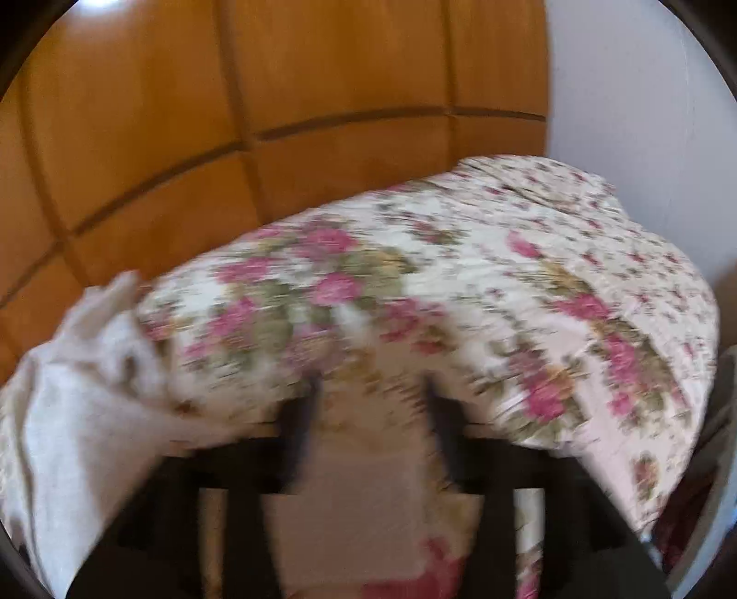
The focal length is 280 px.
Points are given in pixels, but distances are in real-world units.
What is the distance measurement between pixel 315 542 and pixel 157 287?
37.1cm

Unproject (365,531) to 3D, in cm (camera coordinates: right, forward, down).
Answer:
(-0.1, 11.8, 12.1)

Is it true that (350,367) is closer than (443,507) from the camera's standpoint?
No

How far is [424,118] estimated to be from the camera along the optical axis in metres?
0.436

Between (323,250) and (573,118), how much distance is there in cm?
72.9

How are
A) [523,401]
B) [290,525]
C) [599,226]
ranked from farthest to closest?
[599,226] → [523,401] → [290,525]

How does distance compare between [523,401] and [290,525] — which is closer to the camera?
[290,525]

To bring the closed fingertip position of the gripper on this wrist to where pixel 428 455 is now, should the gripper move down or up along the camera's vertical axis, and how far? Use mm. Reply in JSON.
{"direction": "down", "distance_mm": 51}

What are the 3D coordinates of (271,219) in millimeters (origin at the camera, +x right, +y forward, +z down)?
(-166, 448, -152)

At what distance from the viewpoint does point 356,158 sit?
0.444m

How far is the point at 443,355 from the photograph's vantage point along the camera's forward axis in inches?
8.04

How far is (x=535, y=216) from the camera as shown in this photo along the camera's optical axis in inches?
13.48

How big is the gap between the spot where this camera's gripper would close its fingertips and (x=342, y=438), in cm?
6.0

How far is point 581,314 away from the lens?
8.14 inches

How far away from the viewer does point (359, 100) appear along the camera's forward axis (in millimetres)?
375

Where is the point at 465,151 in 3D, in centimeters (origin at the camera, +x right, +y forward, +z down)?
(20.8, 51.6, -33.6)

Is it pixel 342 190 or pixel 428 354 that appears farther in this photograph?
pixel 342 190

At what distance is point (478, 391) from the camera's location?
17.6cm

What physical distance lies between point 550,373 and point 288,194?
0.445 meters

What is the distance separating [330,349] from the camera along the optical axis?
0.723 ft

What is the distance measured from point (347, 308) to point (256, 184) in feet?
0.972

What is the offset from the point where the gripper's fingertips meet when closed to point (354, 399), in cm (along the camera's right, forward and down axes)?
(-1.0, 5.6, 2.5)

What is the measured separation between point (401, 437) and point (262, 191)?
41.7 centimetres

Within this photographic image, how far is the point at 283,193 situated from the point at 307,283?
9.26 inches

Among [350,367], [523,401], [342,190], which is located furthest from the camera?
[342,190]

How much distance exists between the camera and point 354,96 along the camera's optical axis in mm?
367

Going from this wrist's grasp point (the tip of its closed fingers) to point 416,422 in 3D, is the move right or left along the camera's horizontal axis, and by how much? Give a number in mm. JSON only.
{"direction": "right", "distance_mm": 29}
